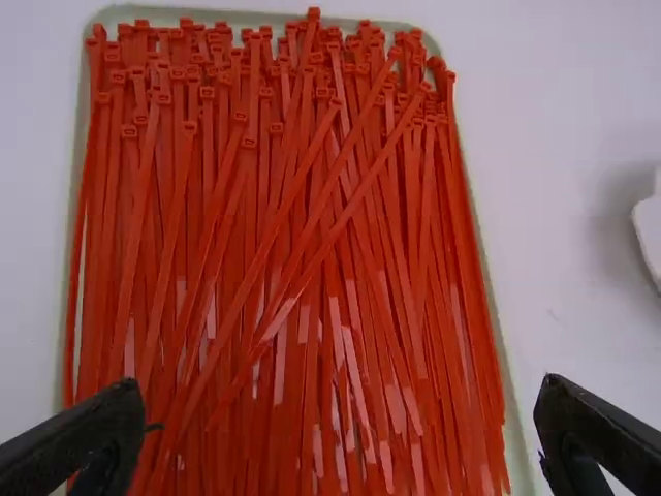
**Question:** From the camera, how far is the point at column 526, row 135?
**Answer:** Around 33.3 centimeters.

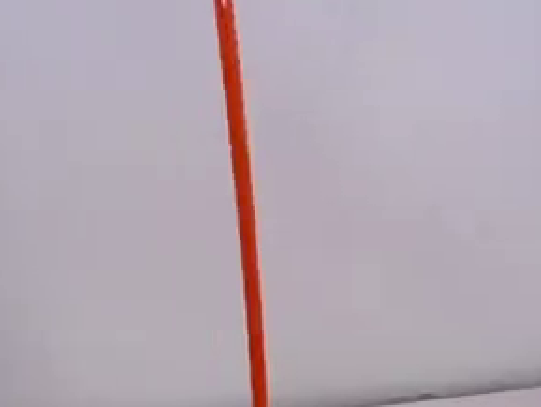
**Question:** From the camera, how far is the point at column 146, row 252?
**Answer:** Around 51.4 centimeters.

